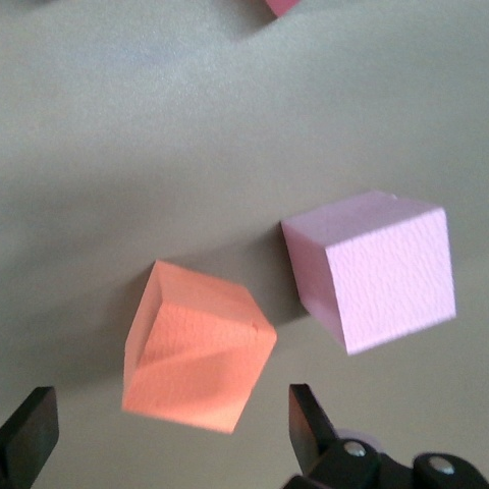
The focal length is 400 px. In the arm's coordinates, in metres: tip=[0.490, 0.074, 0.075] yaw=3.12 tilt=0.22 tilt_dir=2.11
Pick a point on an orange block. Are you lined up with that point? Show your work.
Orange block: pixel (197, 349)
Going straight down, the gripper lands at: (170, 362)
Error right in the picture ≈ 0.013 m
Error up in the picture ≈ 0.005 m
Picture right, in the arm's axes = (cos(yaw), sin(yaw)) = (cos(3.12), sin(3.12)) = (-1.000, 0.022)
Picture up, in the arm's axes = (-sin(yaw), cos(yaw)) = (-0.022, -1.000)
Move = error right × picture right + error up × picture up = 0.013 × (-1.000, 0.022) + 0.005 × (-0.022, -1.000) = (-0.013, -0.005) m
New position = tip + move = (0.490, 0.074) + (-0.013, -0.005) = (0.477, 0.069) m
Distance to move = √((-0.013)² + (-0.005)²) = 0.014 m
Lined up (within 0.02 m)? 0.014 < 0.02, so yes
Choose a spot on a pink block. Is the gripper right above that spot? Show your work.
Pink block: pixel (373, 268)
Going straight down, the gripper lands at: (170, 362)
Error right in the picture ≈ 0.096 m
Error up in the picture ≈ 0.040 m
Picture right, in the arm's axes = (cos(yaw), sin(yaw)) = (cos(3.12), sin(3.12)) = (-1.000, 0.022)
Picture up, in the arm's axes = (-sin(yaw), cos(yaw)) = (-0.022, -1.000)
Move = error right × picture right + error up × picture up = 0.096 × (-1.000, 0.022) + 0.040 × (-0.022, -1.000) = (-0.097, -0.038) m
New position = tip + move = (0.490, 0.074) + (-0.097, -0.038) = (0.393, 0.036) m
Distance to move = √((-0.097)² + (-0.038)²) = 0.104 m
Lined up (within 0.02 m)? 0.104 ≥ 0.02, so no
